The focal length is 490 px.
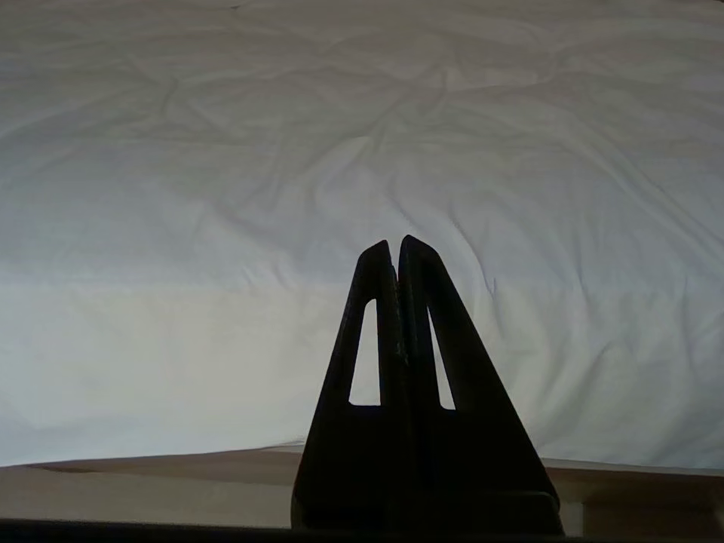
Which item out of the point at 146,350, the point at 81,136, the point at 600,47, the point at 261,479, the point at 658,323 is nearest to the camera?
the point at 658,323

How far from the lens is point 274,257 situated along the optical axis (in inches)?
15.28

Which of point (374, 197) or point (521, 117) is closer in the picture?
point (374, 197)

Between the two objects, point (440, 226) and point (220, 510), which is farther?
point (220, 510)

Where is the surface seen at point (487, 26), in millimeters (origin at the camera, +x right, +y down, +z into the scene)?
(172, -335, 677)

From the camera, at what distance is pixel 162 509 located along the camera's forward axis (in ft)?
2.562

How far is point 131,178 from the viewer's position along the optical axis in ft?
1.428

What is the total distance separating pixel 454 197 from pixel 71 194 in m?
0.333

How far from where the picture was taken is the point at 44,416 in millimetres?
490

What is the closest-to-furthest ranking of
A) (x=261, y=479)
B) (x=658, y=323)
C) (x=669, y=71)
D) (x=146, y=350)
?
1. (x=658, y=323)
2. (x=146, y=350)
3. (x=669, y=71)
4. (x=261, y=479)

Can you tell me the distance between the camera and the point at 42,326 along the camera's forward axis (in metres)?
0.420

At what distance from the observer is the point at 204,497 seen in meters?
0.791

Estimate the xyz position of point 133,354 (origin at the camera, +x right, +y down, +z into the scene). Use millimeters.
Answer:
(-202, 74, 429)

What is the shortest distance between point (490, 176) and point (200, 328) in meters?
0.276

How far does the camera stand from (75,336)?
16.69 inches

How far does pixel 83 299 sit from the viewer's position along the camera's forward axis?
40.2 cm

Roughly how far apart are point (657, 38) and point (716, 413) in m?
0.472

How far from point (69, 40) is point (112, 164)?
37.1 centimetres

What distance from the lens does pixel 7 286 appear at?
0.402m

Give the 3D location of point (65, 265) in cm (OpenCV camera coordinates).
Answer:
(-24.4, -0.5, 39.9)

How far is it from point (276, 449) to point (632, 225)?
40.5 centimetres

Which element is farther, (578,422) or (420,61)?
(420,61)

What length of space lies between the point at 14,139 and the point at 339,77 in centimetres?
34.9
